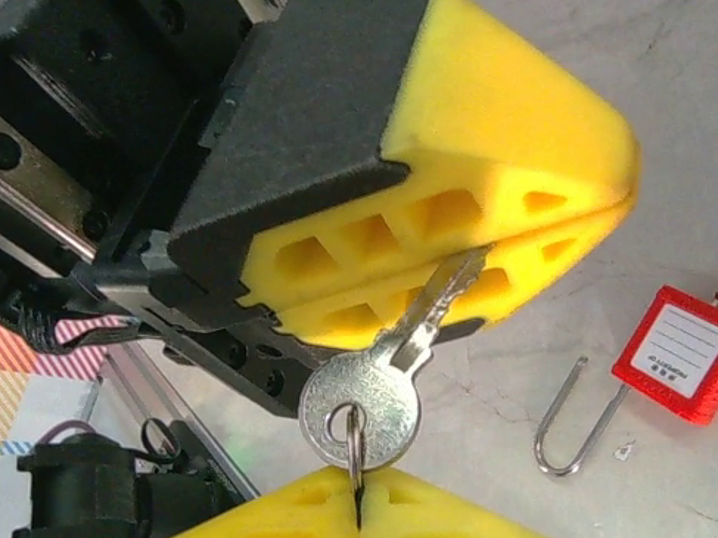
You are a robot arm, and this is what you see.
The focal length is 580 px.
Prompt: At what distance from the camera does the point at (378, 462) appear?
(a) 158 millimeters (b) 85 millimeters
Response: b

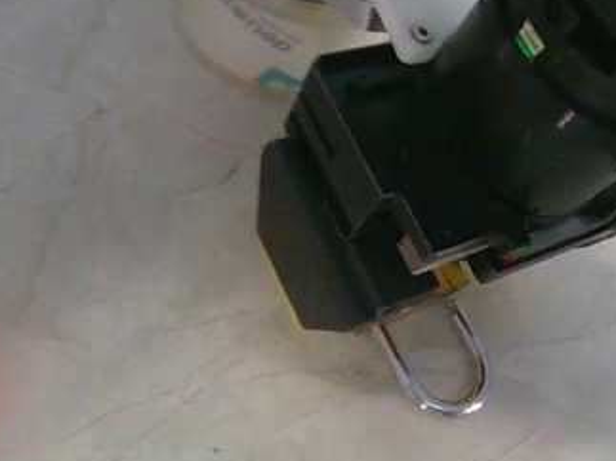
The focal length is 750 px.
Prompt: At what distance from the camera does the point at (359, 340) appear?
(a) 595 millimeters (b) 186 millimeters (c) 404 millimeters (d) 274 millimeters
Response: d

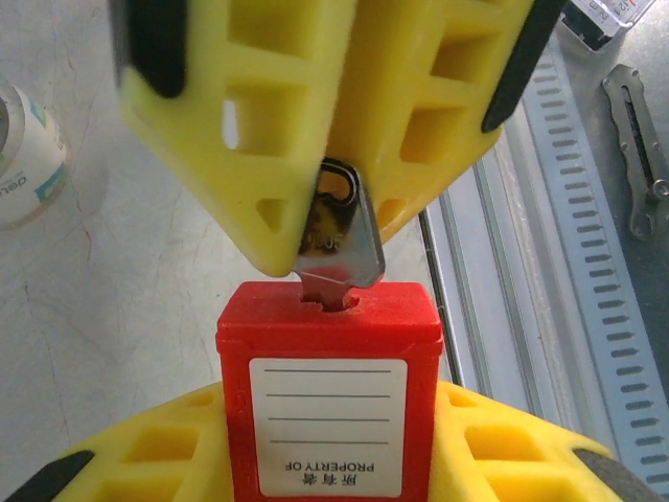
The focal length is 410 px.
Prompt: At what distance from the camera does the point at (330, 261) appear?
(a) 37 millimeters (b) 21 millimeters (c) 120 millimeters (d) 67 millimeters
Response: d

